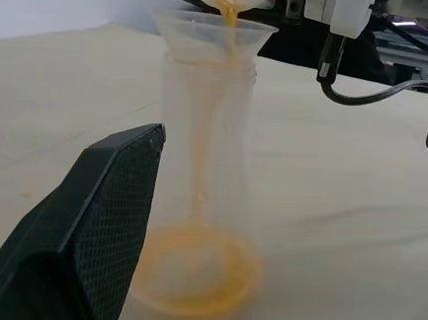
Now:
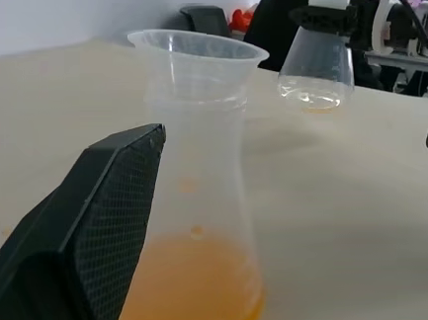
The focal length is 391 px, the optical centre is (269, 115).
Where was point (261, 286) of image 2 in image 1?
[261, 277]
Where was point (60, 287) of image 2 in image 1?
on the gripper
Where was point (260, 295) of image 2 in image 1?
[260, 286]
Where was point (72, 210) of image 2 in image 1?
on the gripper
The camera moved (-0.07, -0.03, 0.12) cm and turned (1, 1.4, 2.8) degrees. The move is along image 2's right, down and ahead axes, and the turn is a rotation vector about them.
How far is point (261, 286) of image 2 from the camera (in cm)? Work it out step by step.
Same point in image 1: (261, 277)
Lens distortion: small
With the camera's turn undone = (261, 277) rotated by (-1, -1.4, -2.8) degrees = (260, 286)
Disparity in x = 260 - 261 = -1 px, too small to triangulate
Depth ≈ 23.6 cm
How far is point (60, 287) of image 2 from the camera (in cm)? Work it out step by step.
Same point in image 1: it moves with the camera, so can't triangulate
Depth ≈ 5.8 cm
